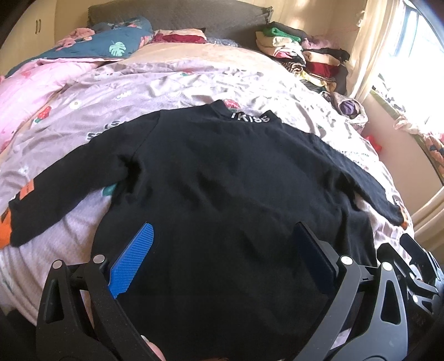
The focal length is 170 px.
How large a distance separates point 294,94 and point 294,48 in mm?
1127

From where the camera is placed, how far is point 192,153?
9.87 inches

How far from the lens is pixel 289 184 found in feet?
0.842

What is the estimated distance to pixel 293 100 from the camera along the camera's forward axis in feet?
1.765

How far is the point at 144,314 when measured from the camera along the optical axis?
11.2 centimetres

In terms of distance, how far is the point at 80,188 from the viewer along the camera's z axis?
162 mm

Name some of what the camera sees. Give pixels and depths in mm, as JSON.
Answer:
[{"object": "lilac patterned sheet", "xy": [180, 80], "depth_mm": 447}]

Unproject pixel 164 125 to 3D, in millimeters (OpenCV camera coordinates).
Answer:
(-98, -88, 270)

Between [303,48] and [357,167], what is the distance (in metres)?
1.554

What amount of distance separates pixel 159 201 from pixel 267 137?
0.758 feet

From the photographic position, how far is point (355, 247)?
0.189 meters

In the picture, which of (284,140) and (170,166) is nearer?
(170,166)

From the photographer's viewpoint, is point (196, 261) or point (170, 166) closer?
point (196, 261)

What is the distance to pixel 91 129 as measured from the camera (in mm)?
253

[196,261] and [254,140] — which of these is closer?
[196,261]

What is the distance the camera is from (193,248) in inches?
6.40

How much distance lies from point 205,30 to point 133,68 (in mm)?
1482

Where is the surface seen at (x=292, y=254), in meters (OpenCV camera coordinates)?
(0.083, 0.092, 0.175)
